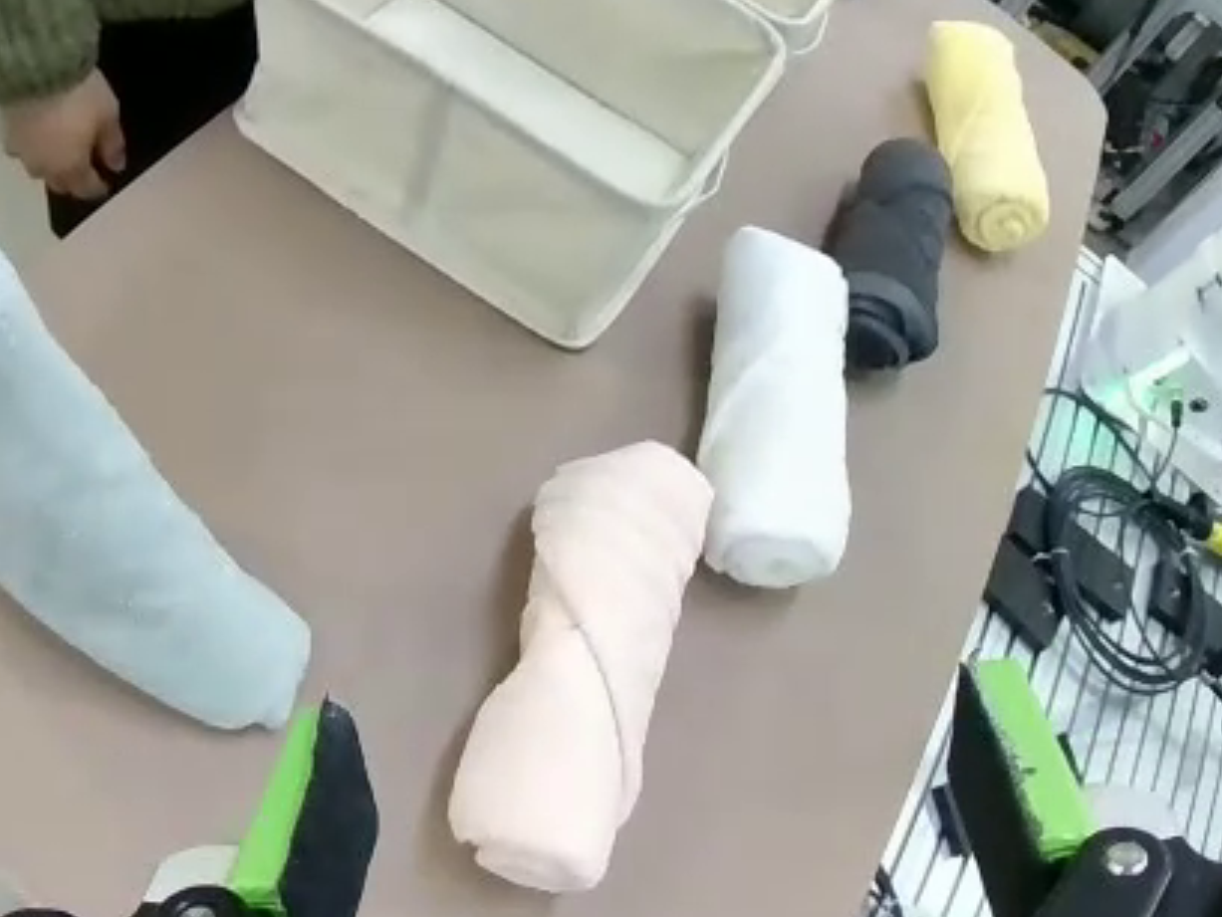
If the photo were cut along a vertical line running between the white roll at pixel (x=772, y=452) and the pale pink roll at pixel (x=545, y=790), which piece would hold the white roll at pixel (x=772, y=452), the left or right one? right
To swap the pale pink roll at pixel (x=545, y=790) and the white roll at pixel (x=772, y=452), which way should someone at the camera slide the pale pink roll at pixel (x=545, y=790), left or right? right
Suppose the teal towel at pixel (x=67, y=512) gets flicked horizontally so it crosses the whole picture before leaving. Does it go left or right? right
